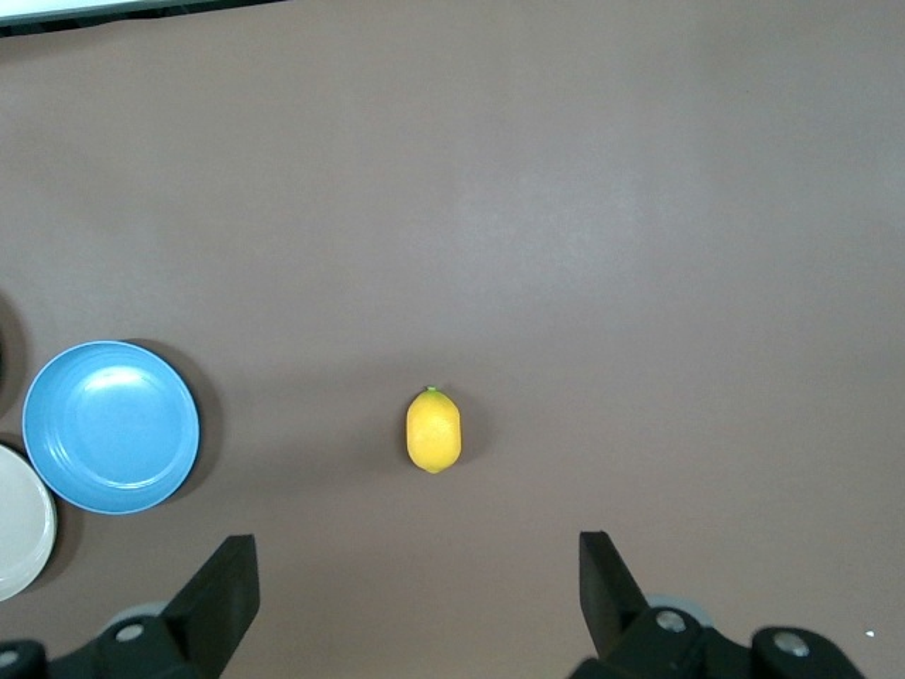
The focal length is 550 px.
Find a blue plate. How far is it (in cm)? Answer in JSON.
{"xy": [111, 432], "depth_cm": 62.2}
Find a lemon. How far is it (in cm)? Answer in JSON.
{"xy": [431, 423], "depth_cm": 57.3}
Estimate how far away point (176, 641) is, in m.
0.106
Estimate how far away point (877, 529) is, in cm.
63.6
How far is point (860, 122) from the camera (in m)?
0.594
